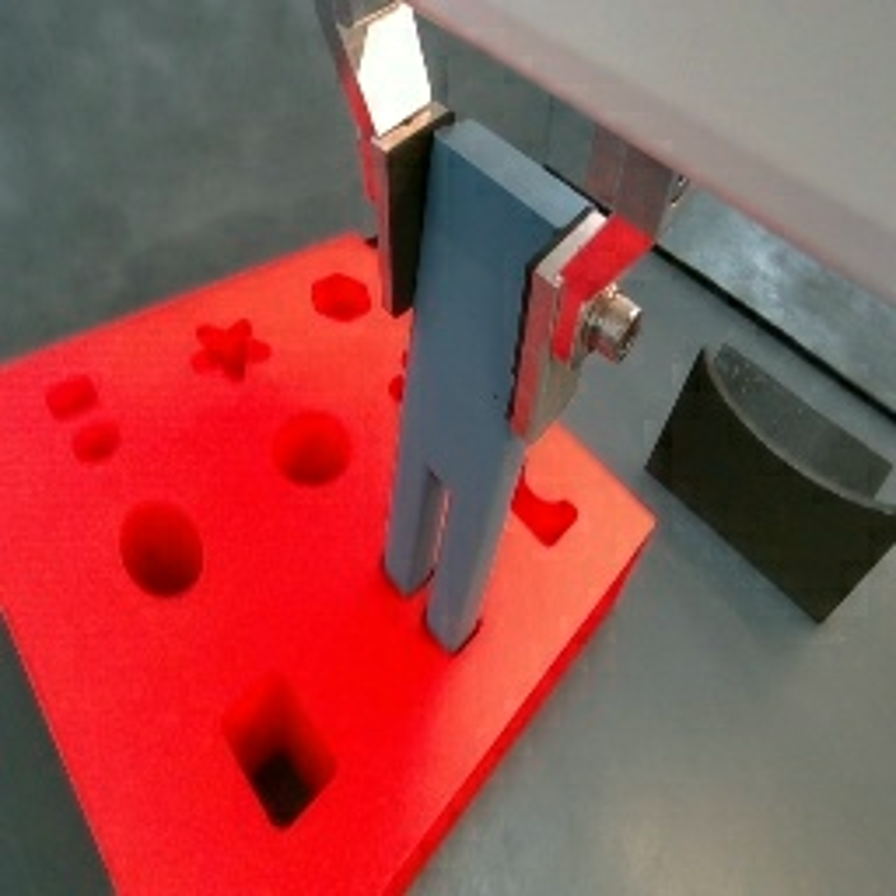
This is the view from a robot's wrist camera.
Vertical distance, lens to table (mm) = 226
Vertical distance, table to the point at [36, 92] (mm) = 91
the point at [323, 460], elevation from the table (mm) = 32
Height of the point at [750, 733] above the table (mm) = 0
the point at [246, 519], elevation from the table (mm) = 51
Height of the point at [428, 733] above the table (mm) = 50
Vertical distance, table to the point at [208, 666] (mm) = 51
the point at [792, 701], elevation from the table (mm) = 0
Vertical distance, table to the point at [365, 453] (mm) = 51
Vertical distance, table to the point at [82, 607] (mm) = 51
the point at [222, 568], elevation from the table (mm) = 51
